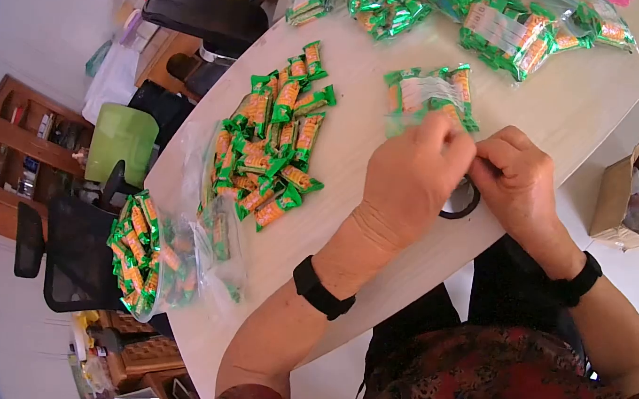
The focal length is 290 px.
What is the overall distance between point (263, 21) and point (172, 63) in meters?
0.455

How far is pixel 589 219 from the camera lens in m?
0.633

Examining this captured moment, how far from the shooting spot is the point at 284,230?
399 millimetres

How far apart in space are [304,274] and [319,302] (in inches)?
1.14

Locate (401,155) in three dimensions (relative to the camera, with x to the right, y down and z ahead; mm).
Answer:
(64, -35, 219)

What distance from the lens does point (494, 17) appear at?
0.782ft

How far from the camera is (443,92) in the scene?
0.917 feet

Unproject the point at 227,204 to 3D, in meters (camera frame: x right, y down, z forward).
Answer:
(-0.149, 0.009, 0.446)

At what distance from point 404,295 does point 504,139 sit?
19.8 cm

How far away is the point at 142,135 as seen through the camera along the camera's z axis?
1.359 m

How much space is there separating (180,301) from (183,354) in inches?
5.29

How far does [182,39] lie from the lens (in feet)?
3.138

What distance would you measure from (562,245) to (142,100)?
1852 millimetres

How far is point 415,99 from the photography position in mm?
295

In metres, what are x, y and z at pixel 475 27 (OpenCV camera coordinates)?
(0.181, -0.215, 0.269)

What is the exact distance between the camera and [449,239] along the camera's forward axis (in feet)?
0.926

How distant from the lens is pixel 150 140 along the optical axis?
1411mm
